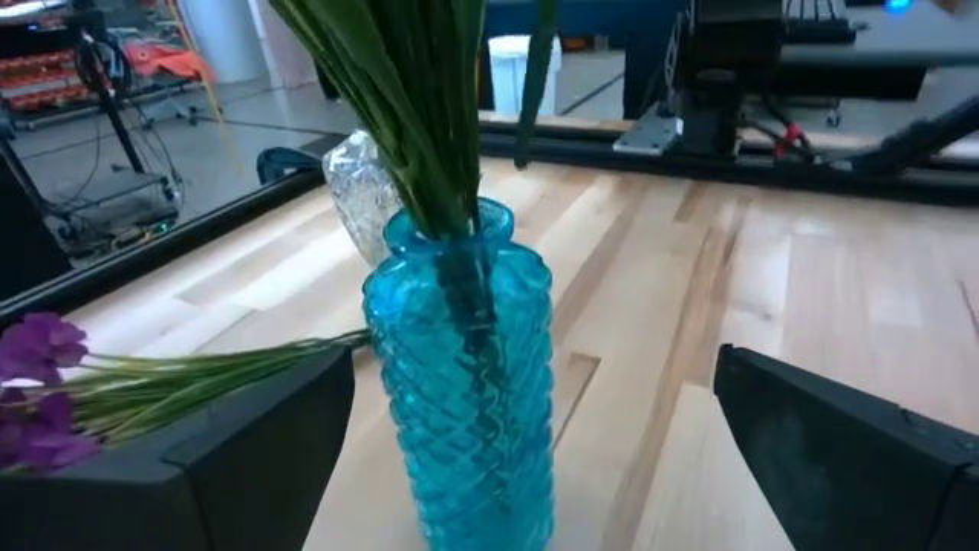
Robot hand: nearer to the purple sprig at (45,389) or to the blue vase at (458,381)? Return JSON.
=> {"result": "blue vase"}
